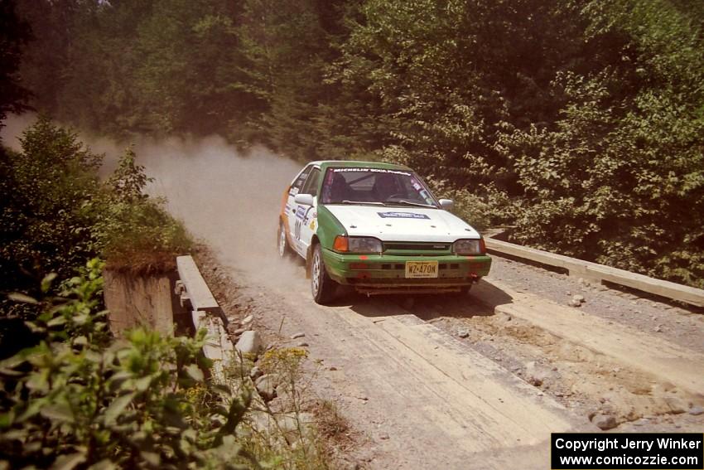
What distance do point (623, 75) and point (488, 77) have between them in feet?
9.85

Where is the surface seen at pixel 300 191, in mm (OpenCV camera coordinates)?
(-800, -665, 7613)

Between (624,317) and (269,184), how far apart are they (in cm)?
1640

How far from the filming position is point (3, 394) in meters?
1.86

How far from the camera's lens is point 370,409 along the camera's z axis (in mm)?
3428

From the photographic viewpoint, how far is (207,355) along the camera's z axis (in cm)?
392

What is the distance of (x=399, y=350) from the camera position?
176 inches

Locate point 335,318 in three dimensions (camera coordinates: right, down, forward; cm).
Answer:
(-19, 92, 540)

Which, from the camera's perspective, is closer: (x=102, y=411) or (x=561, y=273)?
(x=102, y=411)

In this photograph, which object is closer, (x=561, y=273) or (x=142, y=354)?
(x=142, y=354)

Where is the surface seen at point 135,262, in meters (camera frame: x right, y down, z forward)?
(-2.87, 0.36, 6.53)

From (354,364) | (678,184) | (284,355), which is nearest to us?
(284,355)

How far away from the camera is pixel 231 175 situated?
74.2 feet

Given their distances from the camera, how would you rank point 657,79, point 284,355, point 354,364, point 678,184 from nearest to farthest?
point 284,355
point 354,364
point 678,184
point 657,79

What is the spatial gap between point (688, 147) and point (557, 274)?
4.46m

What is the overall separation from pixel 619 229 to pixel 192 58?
2577 centimetres

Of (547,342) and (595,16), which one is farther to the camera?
(595,16)

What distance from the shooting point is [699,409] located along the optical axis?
3.47 m

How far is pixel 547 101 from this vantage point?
37.2 ft

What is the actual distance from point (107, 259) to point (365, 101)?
12.7 meters

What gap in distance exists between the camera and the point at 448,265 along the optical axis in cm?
544

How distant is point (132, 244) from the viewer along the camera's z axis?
6746 millimetres

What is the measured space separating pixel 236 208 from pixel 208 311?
35.8ft
